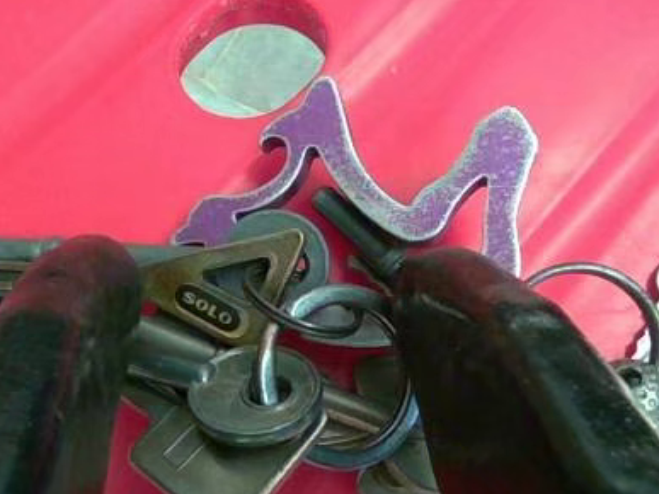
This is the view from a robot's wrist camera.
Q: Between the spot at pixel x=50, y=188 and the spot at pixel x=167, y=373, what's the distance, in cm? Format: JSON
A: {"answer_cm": 4.9}
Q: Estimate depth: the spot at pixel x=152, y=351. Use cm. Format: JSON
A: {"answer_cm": 10.4}
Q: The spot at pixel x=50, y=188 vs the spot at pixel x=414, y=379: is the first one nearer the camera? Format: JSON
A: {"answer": false}
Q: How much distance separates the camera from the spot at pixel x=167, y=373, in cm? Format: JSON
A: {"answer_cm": 10.3}
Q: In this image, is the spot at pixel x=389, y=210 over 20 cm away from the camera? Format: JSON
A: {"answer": false}
